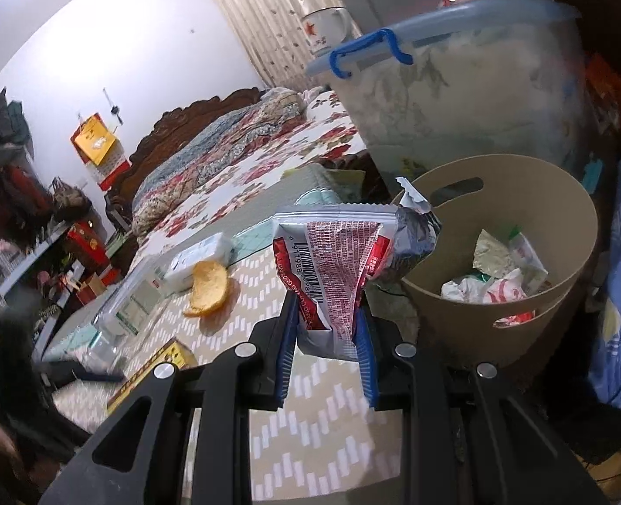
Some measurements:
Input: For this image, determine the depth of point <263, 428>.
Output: The depth is 0.146 m.
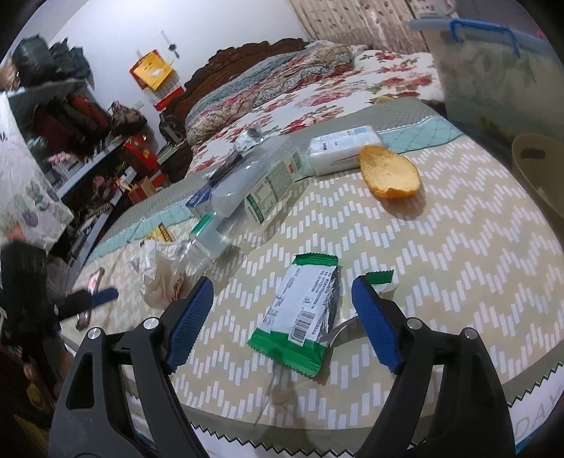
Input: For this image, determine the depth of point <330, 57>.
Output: The depth is 1.098 m.
